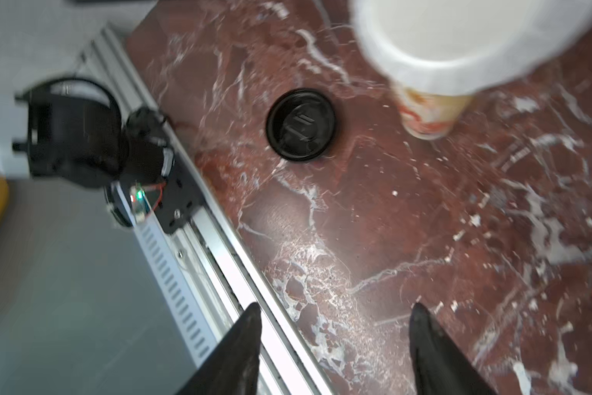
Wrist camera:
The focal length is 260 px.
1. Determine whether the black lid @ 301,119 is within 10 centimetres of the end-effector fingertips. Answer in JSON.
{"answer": false}
